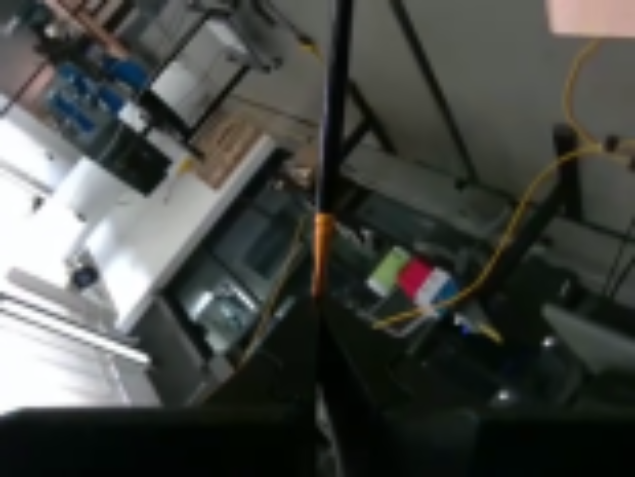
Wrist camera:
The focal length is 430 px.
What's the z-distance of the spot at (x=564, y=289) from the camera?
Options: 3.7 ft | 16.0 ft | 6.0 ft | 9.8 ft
9.8 ft
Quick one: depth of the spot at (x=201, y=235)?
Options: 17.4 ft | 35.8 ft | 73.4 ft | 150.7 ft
17.4 ft
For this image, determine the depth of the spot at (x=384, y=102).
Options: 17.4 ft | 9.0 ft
9.0 ft
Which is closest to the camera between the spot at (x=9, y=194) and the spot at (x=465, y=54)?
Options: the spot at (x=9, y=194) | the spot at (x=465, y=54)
the spot at (x=465, y=54)
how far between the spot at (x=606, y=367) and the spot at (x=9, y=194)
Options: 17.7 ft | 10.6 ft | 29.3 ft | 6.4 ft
17.7 ft
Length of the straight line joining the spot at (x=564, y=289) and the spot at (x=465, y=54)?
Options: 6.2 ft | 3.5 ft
6.2 ft
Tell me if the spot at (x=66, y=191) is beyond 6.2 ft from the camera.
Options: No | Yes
Yes
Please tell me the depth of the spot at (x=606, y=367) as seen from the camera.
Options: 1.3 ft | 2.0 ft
2.0 ft
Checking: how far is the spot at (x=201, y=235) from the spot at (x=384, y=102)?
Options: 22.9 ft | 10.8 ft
10.8 ft
